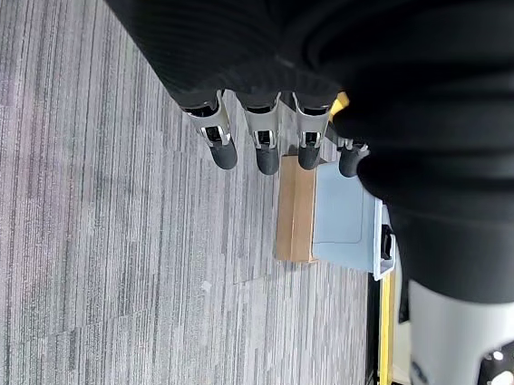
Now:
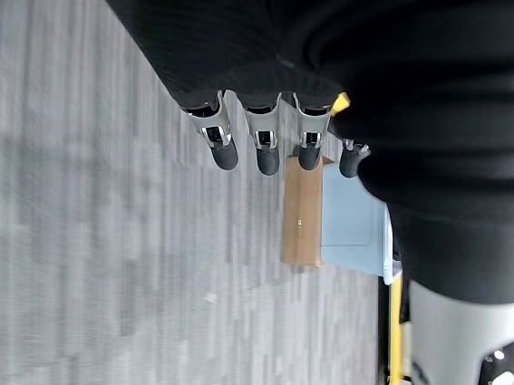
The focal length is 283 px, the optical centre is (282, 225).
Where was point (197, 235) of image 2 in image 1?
[195, 224]
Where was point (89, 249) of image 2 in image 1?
[94, 229]
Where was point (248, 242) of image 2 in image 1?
[243, 235]
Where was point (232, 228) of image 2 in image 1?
[228, 221]
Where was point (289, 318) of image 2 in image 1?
[281, 313]
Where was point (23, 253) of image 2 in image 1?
[32, 227]
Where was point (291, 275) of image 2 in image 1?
[284, 272]
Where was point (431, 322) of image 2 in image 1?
on the gripper
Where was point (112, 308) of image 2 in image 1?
[113, 287]
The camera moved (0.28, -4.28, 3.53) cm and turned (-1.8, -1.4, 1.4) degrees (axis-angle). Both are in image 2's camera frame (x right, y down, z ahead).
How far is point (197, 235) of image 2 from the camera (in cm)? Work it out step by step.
In image 1: (195, 224)
Lens distortion: small
Without the rotation = (195, 224) rotated by (1.8, 1.4, -1.4) degrees = (202, 217)
Shift in y = 217 - 235 = -18 px
Pixels from centre = 217 - 225 = -8 px
Depth = (focal length × move down - pixels from centre × move ahead) / shift = (283 × (-4.28) - (-8) × 3.53) / (-18) = (-1211.24 - (-28.24)) / (-18) = -1183 / (-18) = 65.7 cm
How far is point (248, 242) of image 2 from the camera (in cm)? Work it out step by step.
In image 1: (243, 235)
Lens distortion: small
Without the rotation = (243, 235) rotated by (1.8, 1.4, -1.4) degrees = (250, 227)
Shift in y = 227 - 242 = -15 px
Pixels from centre = 227 - 225 = 2 px
Depth = (focal length × move down - pixels from centre × move ahead) / shift = (283 × (-4.28) - 2 × 3.53) / (-15) = (-1211.24 - 7.06) / (-15) = -1218.3 / (-15) = 81.2 cm
